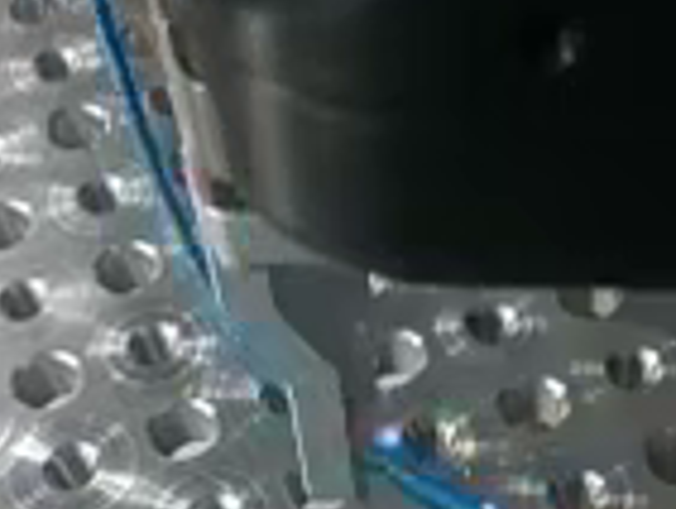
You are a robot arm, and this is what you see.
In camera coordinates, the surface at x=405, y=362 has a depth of 19.0 cm.
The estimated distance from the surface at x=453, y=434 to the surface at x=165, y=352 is 4.1 cm.
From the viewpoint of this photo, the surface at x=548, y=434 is 18.1 cm away.
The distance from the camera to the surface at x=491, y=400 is 18.5 cm.
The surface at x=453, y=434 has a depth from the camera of 18.3 cm.
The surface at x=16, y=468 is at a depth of 18.9 cm.
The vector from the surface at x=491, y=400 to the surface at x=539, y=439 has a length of 0.8 cm.
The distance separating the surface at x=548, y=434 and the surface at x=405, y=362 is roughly 2.2 cm.
